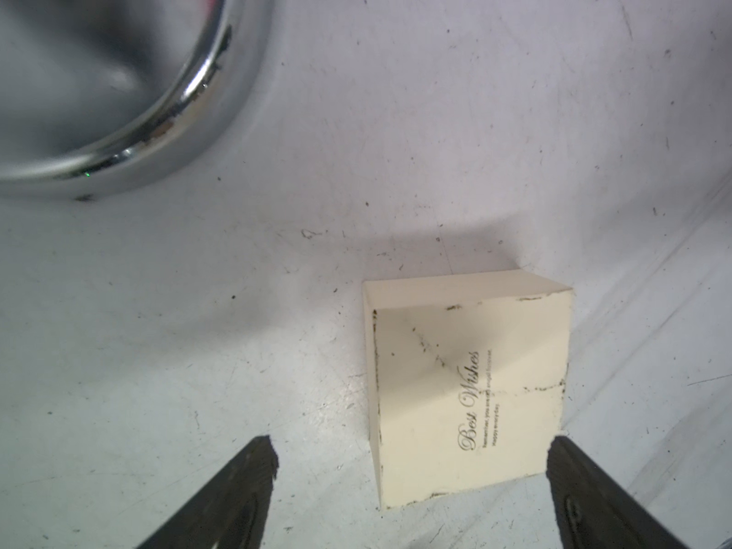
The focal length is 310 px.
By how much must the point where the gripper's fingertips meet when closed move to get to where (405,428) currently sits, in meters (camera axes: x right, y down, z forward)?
(0.005, 0.002, 0.017)

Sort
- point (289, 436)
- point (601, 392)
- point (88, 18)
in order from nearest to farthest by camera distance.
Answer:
point (88, 18) < point (289, 436) < point (601, 392)

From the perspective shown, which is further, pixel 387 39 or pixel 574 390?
pixel 574 390

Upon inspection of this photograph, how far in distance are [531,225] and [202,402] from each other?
162 millimetres

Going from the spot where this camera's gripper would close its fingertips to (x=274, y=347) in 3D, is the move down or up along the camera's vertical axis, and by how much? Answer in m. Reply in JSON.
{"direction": "up", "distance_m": 0.021}

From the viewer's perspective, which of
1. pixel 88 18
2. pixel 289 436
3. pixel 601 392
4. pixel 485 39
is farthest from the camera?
pixel 601 392

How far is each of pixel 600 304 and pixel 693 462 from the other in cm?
15.6

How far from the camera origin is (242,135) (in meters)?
0.12

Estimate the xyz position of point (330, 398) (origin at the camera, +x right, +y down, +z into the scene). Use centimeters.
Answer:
(-1.5, 5.4, 14.4)

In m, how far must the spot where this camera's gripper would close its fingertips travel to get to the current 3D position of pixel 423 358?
0.03

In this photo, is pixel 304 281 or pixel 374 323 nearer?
pixel 374 323

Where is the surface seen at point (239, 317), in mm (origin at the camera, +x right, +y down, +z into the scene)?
(-50, 16, 130)

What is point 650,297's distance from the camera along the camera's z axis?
15.6 cm

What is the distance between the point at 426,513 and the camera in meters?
0.17

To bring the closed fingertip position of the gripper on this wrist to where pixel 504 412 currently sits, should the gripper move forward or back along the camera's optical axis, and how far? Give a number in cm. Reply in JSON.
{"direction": "forward", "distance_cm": 2.1}

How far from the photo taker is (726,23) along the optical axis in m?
0.13

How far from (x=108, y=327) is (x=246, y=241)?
0.06m

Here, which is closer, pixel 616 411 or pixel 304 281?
pixel 304 281

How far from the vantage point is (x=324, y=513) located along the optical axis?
157mm

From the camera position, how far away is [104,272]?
0.395ft

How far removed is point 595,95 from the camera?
0.419 ft

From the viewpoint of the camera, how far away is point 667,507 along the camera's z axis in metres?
0.20

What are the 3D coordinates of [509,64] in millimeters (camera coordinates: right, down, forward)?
(60, -81, 121)

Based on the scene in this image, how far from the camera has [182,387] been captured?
134 millimetres

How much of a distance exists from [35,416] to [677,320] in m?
0.31

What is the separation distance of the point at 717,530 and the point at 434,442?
0.992 ft
